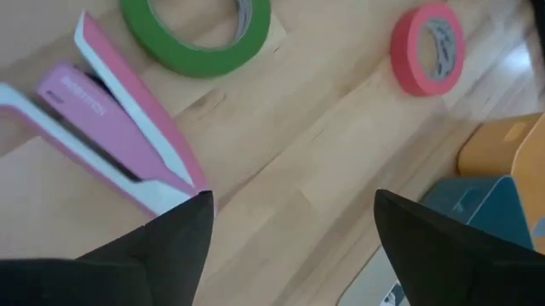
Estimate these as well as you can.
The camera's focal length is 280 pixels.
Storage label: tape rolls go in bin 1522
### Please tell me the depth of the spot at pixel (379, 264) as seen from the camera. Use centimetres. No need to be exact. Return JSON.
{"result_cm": 35}

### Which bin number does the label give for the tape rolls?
The label says the tape rolls go in bin 1522.

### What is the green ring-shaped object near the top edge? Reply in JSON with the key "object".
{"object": "roll of tape"}

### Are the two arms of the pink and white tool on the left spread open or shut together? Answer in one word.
Open

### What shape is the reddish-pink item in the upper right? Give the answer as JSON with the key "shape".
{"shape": "ring"}

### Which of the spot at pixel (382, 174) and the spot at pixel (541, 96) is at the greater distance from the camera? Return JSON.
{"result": "spot at pixel (541, 96)"}

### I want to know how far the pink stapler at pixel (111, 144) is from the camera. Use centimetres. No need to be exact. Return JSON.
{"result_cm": 19}

